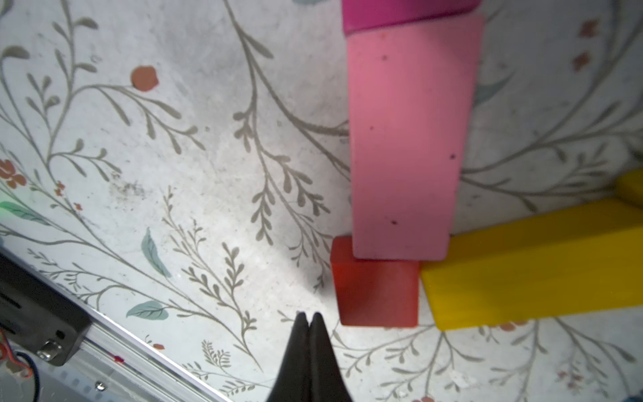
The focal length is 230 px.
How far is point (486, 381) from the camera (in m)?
0.110
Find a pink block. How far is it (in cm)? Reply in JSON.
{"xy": [414, 63], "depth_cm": 5.1}
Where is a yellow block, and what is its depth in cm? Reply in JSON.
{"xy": [559, 263], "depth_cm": 6.5}
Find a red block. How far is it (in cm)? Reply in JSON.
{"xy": [376, 286], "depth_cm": 7.9}
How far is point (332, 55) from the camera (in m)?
0.066
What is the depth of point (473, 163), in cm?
7.1
